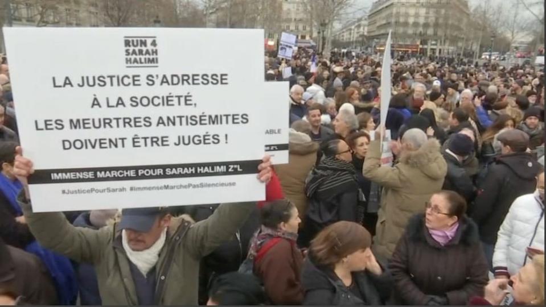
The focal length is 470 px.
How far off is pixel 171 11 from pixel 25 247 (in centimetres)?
3851

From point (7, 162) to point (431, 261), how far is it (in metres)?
2.90

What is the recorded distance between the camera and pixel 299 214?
13.7 ft

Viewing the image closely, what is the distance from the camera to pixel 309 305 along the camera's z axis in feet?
8.01

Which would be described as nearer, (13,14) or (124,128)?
(124,128)

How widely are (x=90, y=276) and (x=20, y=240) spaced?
1.73 ft

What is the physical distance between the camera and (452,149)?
4496mm

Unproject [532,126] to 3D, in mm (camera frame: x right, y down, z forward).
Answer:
(3506, -366, 6312)

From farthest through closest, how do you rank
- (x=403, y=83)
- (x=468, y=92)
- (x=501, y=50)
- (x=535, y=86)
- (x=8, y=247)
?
(x=501, y=50), (x=535, y=86), (x=403, y=83), (x=468, y=92), (x=8, y=247)

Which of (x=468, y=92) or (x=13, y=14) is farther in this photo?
(x=13, y=14)

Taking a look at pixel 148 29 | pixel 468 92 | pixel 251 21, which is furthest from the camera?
pixel 251 21

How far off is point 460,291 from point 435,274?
19cm

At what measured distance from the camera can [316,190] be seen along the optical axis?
12.9ft

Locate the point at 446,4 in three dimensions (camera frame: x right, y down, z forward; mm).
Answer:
(22459, -19393, 60531)

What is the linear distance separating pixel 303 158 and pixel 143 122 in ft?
7.79

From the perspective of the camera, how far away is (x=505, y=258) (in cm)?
336

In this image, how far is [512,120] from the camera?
5980 mm

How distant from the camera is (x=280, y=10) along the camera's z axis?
50438 millimetres

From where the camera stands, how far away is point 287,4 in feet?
243

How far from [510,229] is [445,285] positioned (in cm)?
82

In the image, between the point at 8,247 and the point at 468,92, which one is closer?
the point at 8,247

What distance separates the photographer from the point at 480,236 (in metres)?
4.46

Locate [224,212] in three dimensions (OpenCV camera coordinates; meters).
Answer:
(-0.23, 0.29, 2.24)
